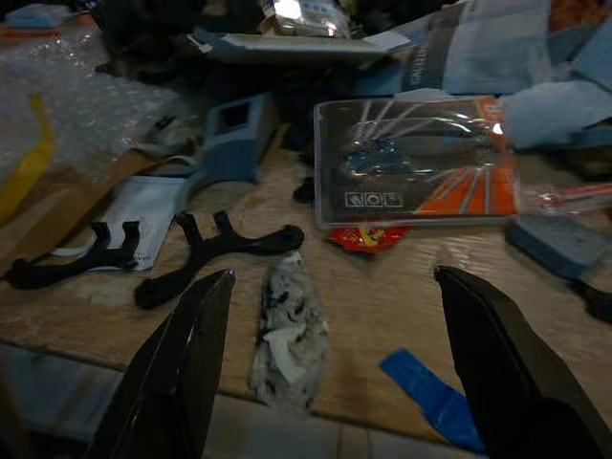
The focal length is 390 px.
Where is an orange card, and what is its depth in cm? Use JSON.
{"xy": [415, 162], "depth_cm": 24.1}
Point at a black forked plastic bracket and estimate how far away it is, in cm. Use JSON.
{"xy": [207, 248], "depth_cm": 21.2}
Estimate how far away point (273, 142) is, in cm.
29.5
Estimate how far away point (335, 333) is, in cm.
17.4
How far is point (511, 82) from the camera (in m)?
0.29
